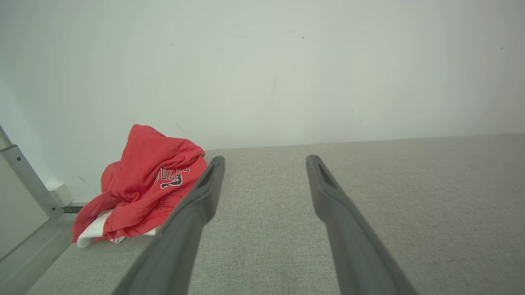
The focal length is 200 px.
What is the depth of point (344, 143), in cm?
46.9
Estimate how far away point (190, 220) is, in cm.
7.3
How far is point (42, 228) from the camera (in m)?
0.700
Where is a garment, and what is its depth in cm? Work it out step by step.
Location: (150, 179)
Edges: (109, 240), (175, 138)
Size in pixels = √((175 − 109)² + (240 − 138)²) = 121 px
True size ≈ 17.3 cm
Depth = focal length × true size ÷ size in pixels = 200 × 17.3 ÷ 121 = 28.6 cm
